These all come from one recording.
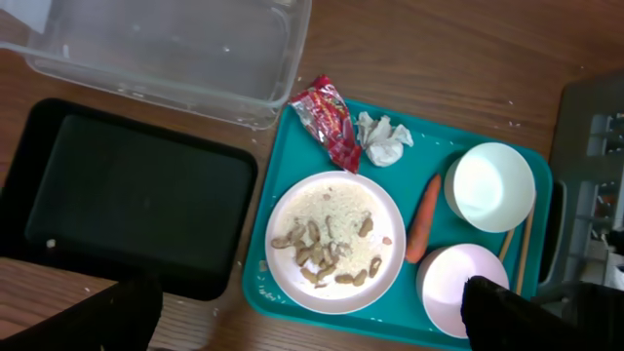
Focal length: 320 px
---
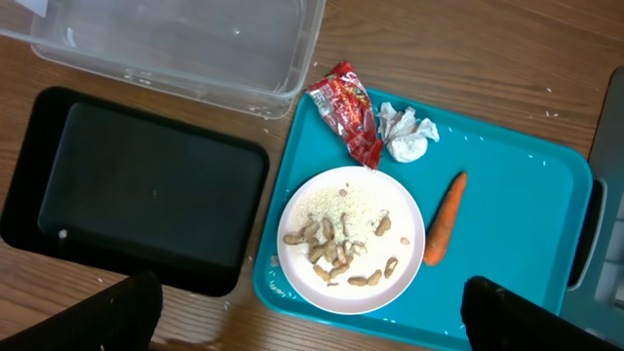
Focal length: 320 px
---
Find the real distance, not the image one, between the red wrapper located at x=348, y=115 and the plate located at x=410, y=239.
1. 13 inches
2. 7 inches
2
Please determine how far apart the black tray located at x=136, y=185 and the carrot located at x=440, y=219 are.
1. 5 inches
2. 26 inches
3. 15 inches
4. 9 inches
3
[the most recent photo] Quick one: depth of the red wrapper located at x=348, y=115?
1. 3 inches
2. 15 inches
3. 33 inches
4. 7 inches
2
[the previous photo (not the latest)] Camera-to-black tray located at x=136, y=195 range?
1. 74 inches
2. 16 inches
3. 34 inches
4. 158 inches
2
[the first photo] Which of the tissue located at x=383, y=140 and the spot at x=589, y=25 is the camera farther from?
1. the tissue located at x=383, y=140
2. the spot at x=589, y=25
2
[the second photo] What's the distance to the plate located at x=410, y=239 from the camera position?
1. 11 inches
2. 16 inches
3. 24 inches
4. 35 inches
2
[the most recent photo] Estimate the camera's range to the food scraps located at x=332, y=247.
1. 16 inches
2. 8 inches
1
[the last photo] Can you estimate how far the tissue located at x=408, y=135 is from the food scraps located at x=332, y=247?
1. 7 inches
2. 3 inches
1
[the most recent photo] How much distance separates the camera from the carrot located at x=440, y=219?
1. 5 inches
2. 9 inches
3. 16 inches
3
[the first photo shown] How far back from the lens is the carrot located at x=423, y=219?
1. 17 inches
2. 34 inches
1
